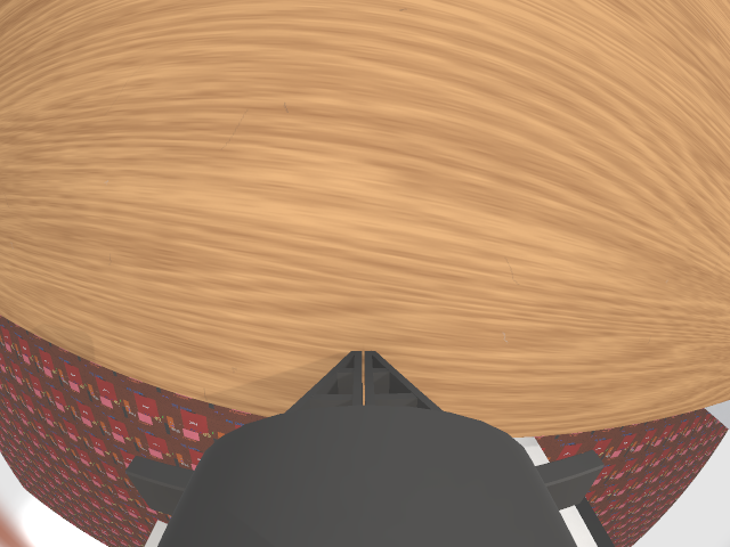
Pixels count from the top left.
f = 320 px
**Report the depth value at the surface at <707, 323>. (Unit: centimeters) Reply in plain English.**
Along the camera's viewing axis, the surface at <707, 323> is 11.2 centimeters out.

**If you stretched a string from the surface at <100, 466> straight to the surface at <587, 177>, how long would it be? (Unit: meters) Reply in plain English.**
The straight-line distance between the surface at <100, 466> and the surface at <587, 177> is 2.751 meters.

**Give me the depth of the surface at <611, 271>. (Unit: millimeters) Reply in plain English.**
The surface at <611, 271> lies at roughly 102 millimeters from the camera.

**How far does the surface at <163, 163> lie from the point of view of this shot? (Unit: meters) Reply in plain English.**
The distance between the lens and the surface at <163, 163> is 0.091 meters.

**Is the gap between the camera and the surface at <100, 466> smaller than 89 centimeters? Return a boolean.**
false

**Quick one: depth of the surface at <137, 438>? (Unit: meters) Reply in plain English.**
Relative to the camera, the surface at <137, 438> sits at a depth of 1.285 meters.

